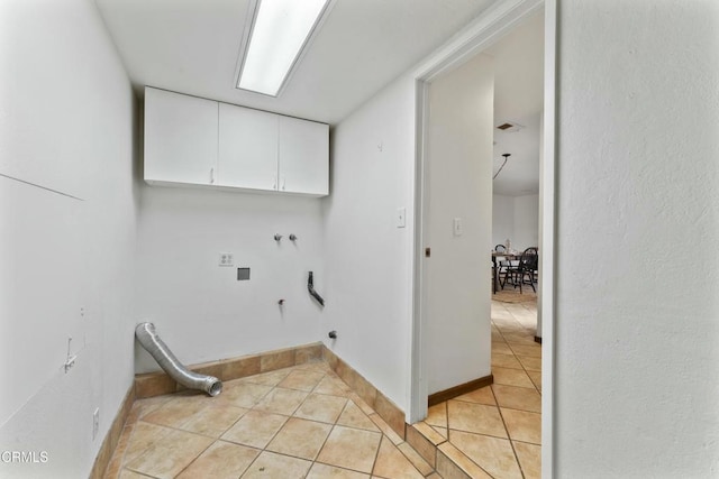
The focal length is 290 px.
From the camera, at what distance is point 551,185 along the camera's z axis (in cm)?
102

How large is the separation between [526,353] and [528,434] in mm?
1240

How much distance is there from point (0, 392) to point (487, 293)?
225 cm

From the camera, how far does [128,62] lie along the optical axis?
1.72 metres

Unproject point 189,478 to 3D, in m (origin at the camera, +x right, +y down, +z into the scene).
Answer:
(-0.82, 1.16, 1.41)

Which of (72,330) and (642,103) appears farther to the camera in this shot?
(72,330)

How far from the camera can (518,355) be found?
2.63 metres

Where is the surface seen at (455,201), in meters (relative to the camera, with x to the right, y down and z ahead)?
(0.63, -0.25, 1.93)

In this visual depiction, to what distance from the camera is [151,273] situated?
2.21 metres

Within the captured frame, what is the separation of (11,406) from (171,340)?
165 centimetres

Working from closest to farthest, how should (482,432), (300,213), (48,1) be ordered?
(48,1) < (482,432) < (300,213)

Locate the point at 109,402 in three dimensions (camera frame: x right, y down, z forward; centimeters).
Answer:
(-132, 86, 155)

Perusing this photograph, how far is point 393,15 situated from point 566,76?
802 millimetres

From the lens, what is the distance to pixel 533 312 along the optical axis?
4195 millimetres

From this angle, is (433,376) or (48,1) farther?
(433,376)

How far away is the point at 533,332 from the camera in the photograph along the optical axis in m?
3.24

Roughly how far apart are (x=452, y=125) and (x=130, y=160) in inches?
83.9

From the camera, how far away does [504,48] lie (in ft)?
6.29

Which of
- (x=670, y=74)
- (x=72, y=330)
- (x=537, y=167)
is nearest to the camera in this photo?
(x=670, y=74)

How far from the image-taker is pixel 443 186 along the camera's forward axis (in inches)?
74.3

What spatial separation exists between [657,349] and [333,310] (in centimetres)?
218

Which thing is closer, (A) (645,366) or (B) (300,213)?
(A) (645,366)

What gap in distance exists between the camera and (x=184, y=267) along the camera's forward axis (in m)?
2.33
